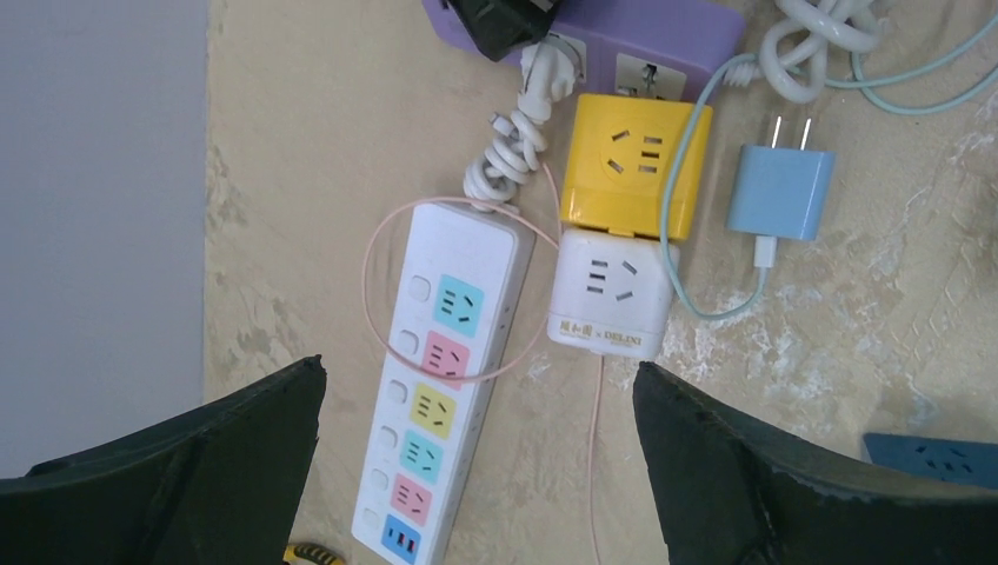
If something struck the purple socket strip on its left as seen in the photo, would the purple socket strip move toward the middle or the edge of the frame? The edge.
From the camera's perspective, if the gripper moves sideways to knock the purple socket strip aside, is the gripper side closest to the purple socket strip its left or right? Right.
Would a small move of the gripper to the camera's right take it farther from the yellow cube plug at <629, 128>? No.
